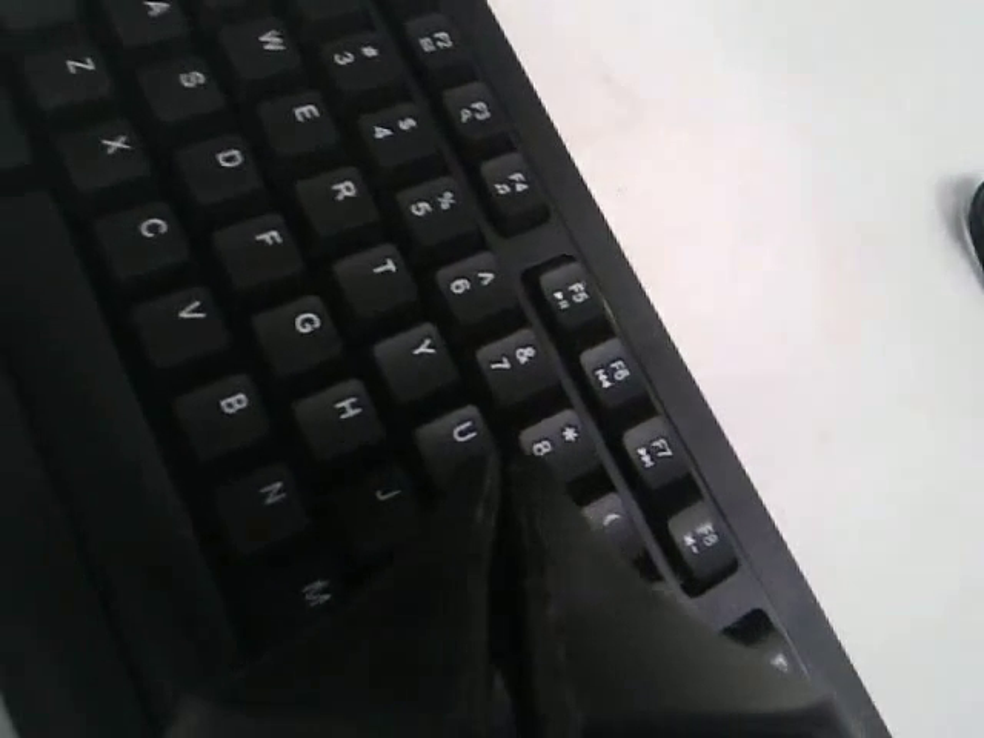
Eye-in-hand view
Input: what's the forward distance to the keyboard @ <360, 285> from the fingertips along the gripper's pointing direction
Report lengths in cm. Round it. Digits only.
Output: 5
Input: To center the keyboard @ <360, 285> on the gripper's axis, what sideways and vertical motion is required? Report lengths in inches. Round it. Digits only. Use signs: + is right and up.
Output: [-1, 1]
